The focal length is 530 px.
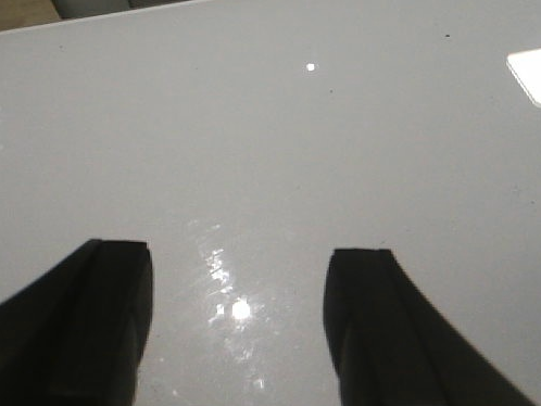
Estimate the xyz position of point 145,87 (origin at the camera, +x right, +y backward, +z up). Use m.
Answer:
(-0.152, -0.630, 0.140)

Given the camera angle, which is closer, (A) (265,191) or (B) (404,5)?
(A) (265,191)

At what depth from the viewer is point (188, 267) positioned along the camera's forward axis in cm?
46.4

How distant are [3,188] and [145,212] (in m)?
0.165

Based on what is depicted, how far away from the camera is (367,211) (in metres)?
0.483

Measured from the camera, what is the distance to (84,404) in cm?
7.7

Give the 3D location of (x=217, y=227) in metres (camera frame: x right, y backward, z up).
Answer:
(-0.048, -0.488, -0.022)

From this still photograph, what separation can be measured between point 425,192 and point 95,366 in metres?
0.441

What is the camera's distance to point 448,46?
2.024 feet

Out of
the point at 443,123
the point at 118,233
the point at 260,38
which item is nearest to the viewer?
the point at 118,233

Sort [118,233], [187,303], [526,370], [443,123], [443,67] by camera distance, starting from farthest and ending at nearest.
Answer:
[443,67]
[443,123]
[118,233]
[187,303]
[526,370]

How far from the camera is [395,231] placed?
1.528ft

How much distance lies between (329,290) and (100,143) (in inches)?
20.08

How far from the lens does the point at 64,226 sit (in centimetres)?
50.7

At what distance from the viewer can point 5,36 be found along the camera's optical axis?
0.733 meters

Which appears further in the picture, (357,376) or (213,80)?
(213,80)

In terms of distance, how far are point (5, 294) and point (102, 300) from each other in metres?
0.426

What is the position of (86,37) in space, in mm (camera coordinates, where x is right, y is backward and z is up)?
(-254, -711, 228)

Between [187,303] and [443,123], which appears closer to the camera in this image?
[187,303]

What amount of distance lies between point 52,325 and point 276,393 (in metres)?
0.331

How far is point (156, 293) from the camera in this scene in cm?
45.1

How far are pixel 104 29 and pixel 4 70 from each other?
142mm

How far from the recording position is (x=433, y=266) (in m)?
0.442
